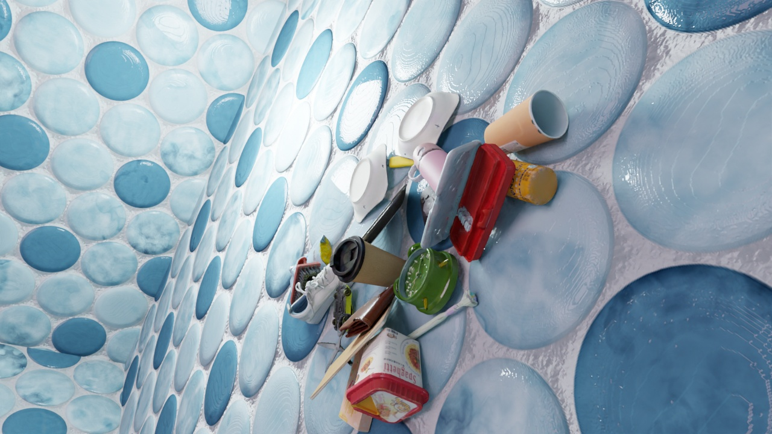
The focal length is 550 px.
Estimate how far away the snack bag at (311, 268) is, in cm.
145.1
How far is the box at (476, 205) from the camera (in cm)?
87.8
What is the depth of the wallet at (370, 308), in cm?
107.6
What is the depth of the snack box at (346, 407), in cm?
107.6
